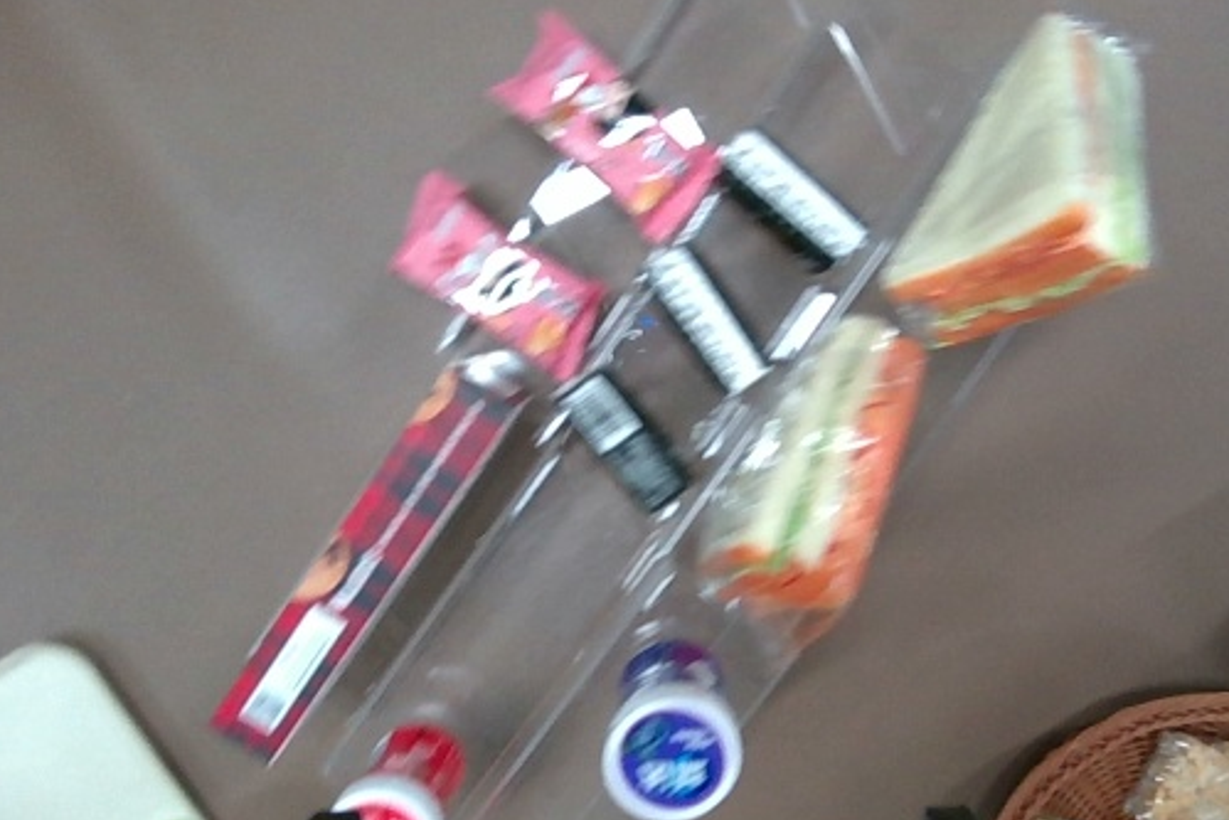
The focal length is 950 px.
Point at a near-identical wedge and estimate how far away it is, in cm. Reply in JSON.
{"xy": [1025, 185], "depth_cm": 36.1}
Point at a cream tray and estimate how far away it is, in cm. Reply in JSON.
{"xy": [16, 749], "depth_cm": 61.6}
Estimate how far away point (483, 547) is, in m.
0.598
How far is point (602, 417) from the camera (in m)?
0.451
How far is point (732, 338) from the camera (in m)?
0.449
